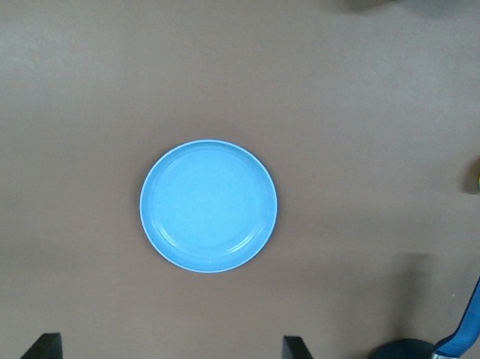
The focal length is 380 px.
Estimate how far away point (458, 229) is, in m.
0.569
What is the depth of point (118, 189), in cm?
56.6
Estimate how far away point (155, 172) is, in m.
0.546
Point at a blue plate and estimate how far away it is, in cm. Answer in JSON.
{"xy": [208, 198], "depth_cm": 56.1}
